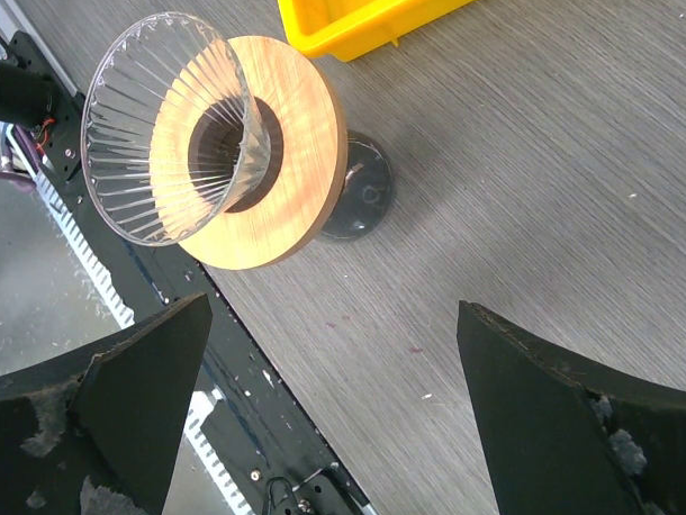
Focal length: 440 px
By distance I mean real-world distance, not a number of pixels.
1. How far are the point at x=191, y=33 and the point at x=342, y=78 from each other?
0.191 m
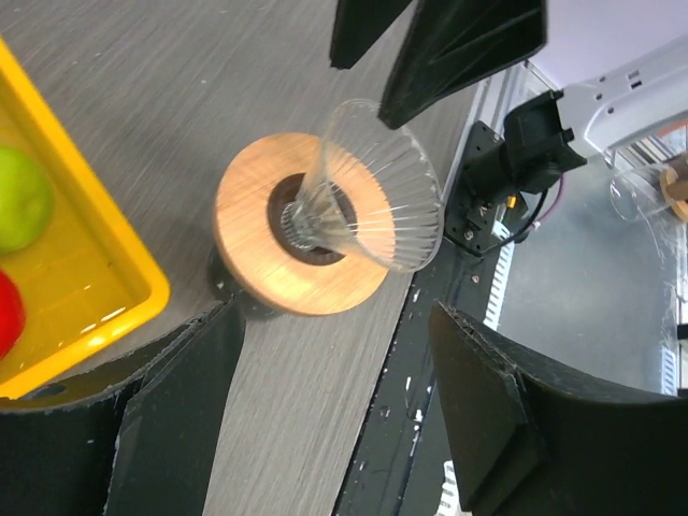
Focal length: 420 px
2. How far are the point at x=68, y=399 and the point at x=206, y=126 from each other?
0.378 m
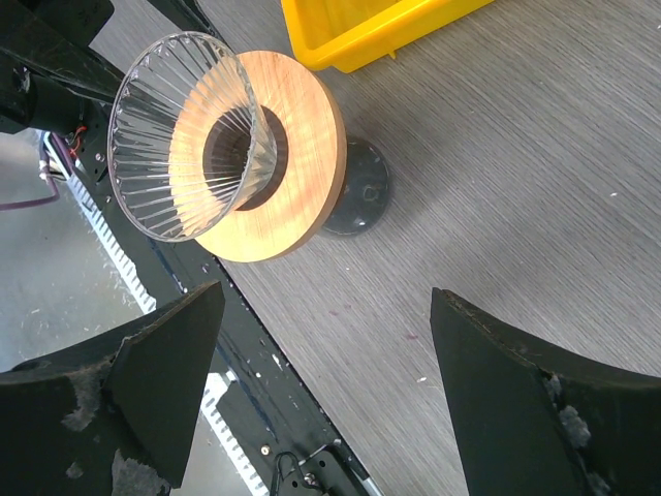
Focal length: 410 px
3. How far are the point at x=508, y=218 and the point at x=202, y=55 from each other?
0.230 m
